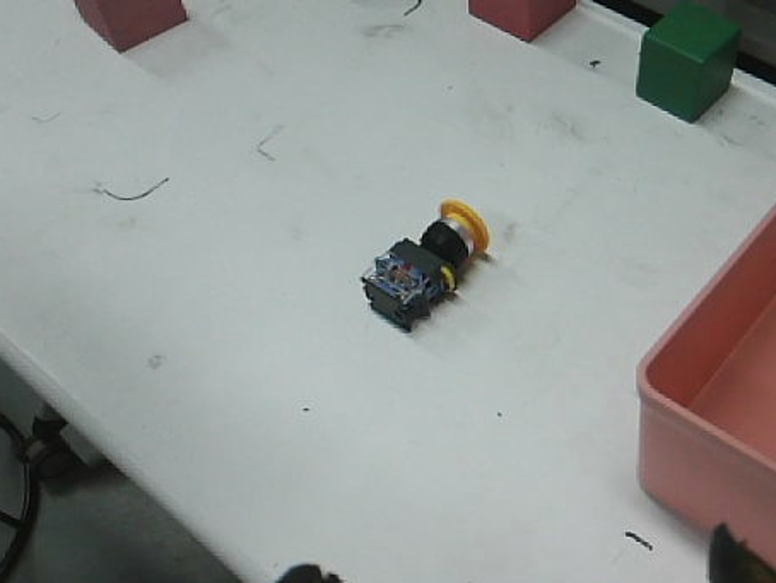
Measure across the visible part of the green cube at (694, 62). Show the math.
Real span ≈ 6.6 cm
Edges: (643, 37), (728, 80)
Span in the image = √((728 - 643)² + (80 - 37)²) = 95 px
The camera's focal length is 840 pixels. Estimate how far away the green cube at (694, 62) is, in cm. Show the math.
Distance from the camera = focal length × real span / span in the image = 840 × 6.6 / 95 = 58.4 cm
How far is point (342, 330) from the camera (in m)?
0.491
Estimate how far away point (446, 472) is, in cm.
44.1
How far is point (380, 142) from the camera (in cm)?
57.5
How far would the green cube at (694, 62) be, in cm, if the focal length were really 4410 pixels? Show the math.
Distance from the camera = focal length × real span / span in the image = 4410 × 6.6 / 95 = 306.4 cm
